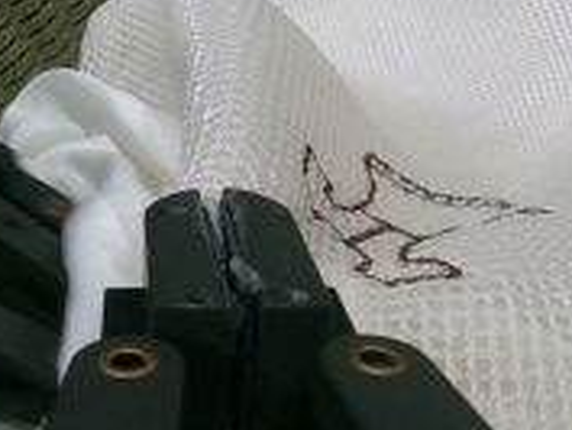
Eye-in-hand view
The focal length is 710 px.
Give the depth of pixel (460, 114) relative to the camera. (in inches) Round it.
Somewhere near 13 inches.
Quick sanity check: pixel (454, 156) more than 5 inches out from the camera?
yes
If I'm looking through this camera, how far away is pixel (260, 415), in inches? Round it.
That's 3 inches.
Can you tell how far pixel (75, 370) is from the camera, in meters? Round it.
It's about 0.07 meters away.
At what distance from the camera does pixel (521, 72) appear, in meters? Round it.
Estimated at 0.33 meters.
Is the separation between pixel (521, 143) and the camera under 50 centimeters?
yes
